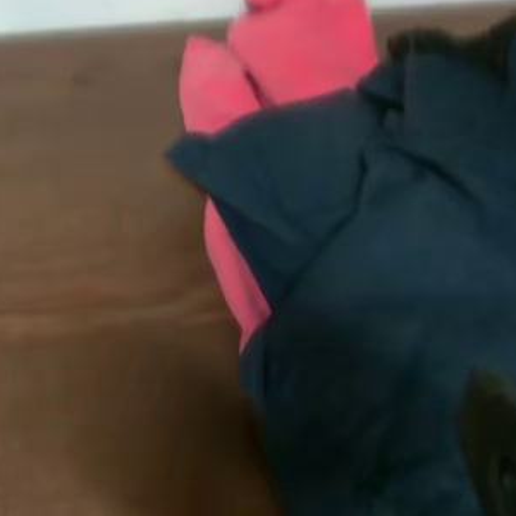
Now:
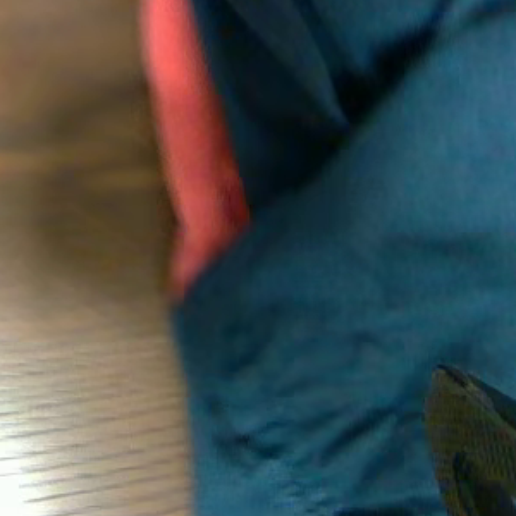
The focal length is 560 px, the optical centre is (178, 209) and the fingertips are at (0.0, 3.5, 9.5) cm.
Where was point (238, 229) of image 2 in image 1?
[266, 319]
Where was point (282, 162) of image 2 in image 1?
[286, 283]
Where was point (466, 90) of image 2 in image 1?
[375, 232]
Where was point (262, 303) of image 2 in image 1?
[285, 342]
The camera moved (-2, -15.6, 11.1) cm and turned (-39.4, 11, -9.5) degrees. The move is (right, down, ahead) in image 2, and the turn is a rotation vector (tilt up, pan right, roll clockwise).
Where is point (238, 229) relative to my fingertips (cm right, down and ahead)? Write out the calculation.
Match in image 1: (266, 319)
Lens distortion: small
Corrected for the turn = (266, 319) rotated by (39.4, -11, 9.5) degrees = (172, -85)
Shift in y = -85 - 229 = -314 px
Pixels from centre = -85 - 209 = -294 px
Depth = (focal length * move down - pixels from centre * move ahead) / shift = (560 * (-15.6) - (-294) * 11.1) / (-314) = (-8736 - (-3263.4)) / (-314) = -5472.6 / (-314) = 17.4 cm
Right of the camera = (x - centre x) * depth / focal length = (238 - 178) * 17.4 / 560 = 1.9 cm
Down from the camera = (y - centre y) * depth / focal length = (229 - 209) * 17.4 / 560 = 0.6 cm
Offset = (right, down, depth) - fingertips = (1.9, 0.6, 17.4) - (0.0, 3.5, 9.5) = (1.9, -2.9, 7.9) cm
Would the fingertips close on that exact spot? no
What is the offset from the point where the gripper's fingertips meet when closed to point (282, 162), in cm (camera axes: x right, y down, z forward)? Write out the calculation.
Match in image 1: (286, 283)
Lens distortion: small
Corrected for the turn = (286, 283) rotated by (39.4, -11, 9.5) degrees = (202, -125)
Shift in y = -125 - 162 = -287 px
Pixels from centre = -125 - 209 = -334 px
Depth = (focal length * move down - pixels from centre * move ahead) / shift = (560 * (-15.6) - (-334) * 11.1) / (-287) = (-8736 - (-3707.4)) / (-287) = -5028.6 / (-287) = 17.5 cm
Right of the camera = (x - centre x) * depth / focal length = (282 - 178) * 17.5 / 560 = 3.2 cm
Down from the camera = (y - centre y) * depth / focal length = (162 - 209) * 17.5 / 560 = -1.5 cm
Offset = (right, down, depth) - fingertips = (3.2, -1.5, 17.5) - (0.0, 3.5, 9.5) = (3.2, -5.0, 8.0) cm
Would the fingertips close on that exact spot? no
